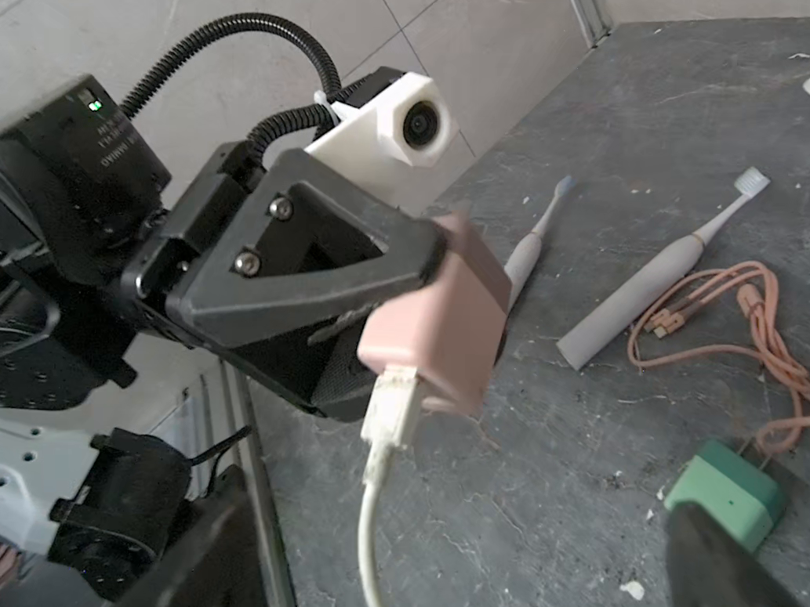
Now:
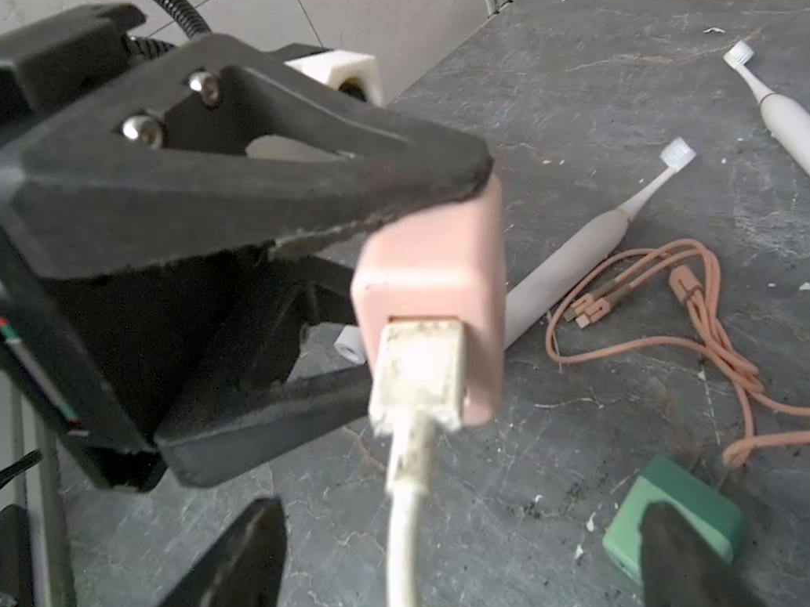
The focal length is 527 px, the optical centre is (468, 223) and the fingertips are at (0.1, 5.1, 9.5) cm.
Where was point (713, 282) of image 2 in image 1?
[772, 299]
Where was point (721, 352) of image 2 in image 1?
[774, 360]
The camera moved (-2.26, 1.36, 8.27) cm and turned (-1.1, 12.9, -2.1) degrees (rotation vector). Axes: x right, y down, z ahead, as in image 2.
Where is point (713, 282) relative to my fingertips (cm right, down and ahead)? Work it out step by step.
Same point in image 1: (772, 299)
Lens distortion: small
Corrected for the turn = (772, 299) rotated by (1.1, -12.9, 2.1) degrees = (627, 290)
Shift in x = 627 − 713 = -86 px
Pixels from centre = 627 − 468 = 159 px
Depth = (focal length × move right − pixels from centre × move ahead) / shift = (527 × (-2.26) − 159 × 8.27) / (-86) = (-1191.02 − 1314.93) / (-86) = -2505.95 / (-86) = 29.1 cm
Right of the camera ≈ 13.6 cm
Down from the camera ≈ 3.0 cm
Offset = (right, down, depth) − fingertips = (13.6, 3.0, 29.1) − (0.1, 5.1, 9.5) = (13.5, -2.1, 19.6) cm
Would the fingertips close on that exact spot? no
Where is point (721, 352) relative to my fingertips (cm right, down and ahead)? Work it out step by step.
Same point in image 1: (774, 360)
Lens distortion: small
Corrected for the turn = (774, 360) rotated by (1.1, -12.9, 2.1) degrees = (626, 345)
Shift in x = 626 − 721 = -95 px
Pixels from centre = 626 − 468 = 158 px
Depth = (focal length × move right − pixels from centre × move ahead) / shift = (527 × (-2.26) − 158 × 8.27) / (-95) = (-1191.02 − 1306.66) / (-95) = -2497.68 / (-95) = 26.3 cm
Right of the camera ≈ 12.7 cm
Down from the camera ≈ 6.0 cm
Offset = (right, down, depth) − fingertips = (12.7, 6.0, 26.3) − (0.1, 5.1, 9.5) = (12.6, 0.9, 16.8) cm
Would the fingertips close on that exact spot? no
